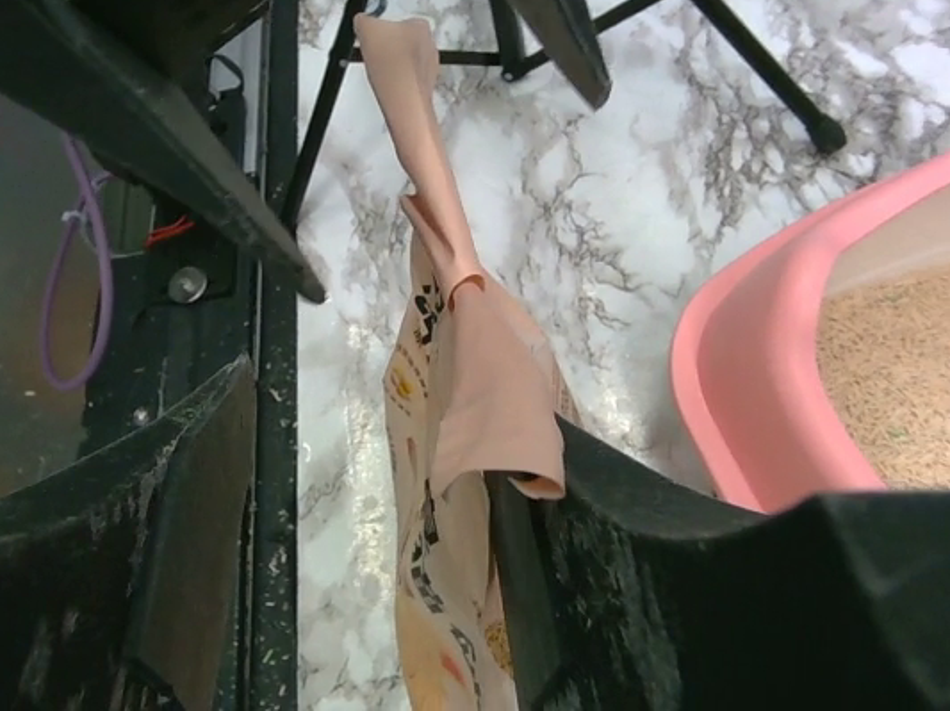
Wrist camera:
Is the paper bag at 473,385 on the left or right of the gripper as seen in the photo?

It's right for the paper bag at 473,385.

